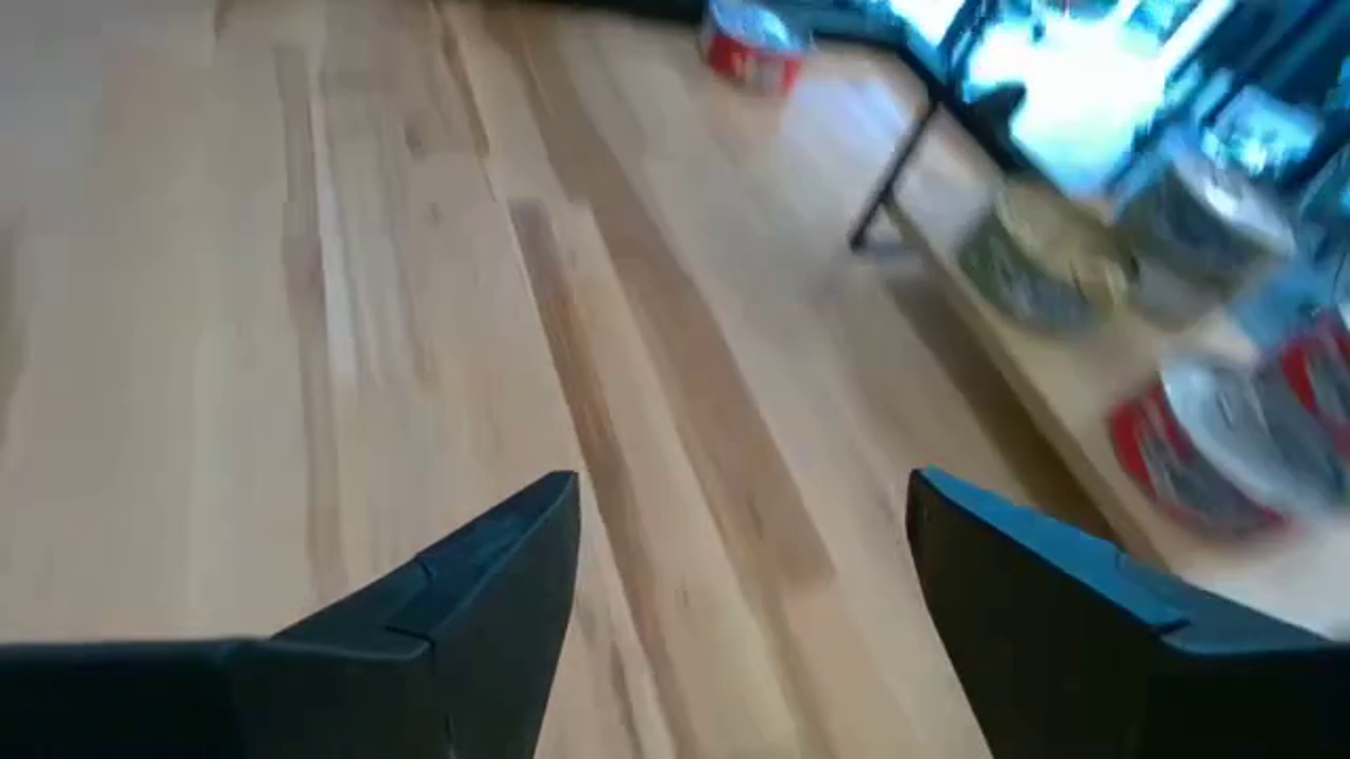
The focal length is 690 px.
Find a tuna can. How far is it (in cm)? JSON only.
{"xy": [1047, 264], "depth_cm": 32.7}
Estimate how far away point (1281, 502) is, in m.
0.26
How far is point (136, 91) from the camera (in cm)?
32.6
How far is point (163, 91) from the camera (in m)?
0.33
